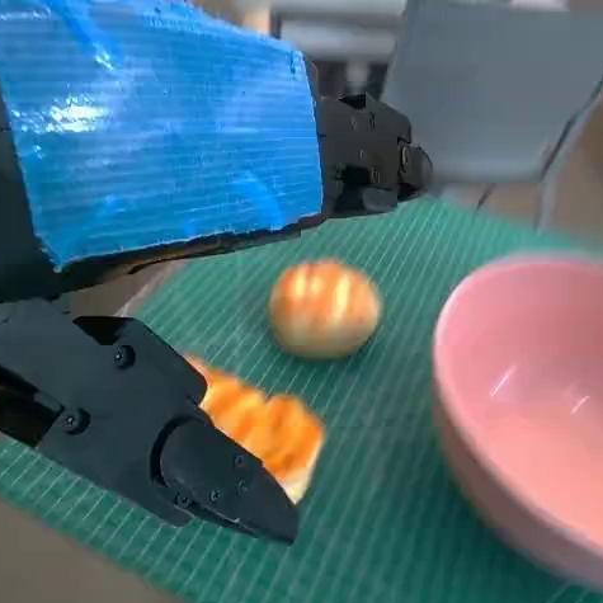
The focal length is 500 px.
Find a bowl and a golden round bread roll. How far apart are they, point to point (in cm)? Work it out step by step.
Bowl: at (584, 373), depth ≈ 32.1 cm
Golden round bread roll: at (324, 301), depth ≈ 32.9 cm
Difference in the image plane ≈ 17.5 cm
Depth difference = 32.9 - 32.1 = 0.8 cm
Total distance = sqrt(difference in the image plane^2 + depth difference^2) = sqrt(17.5^2 + 0.8^2) = 17.5 cm
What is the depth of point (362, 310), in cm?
33.5
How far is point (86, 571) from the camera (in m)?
0.245
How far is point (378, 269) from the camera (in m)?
0.415
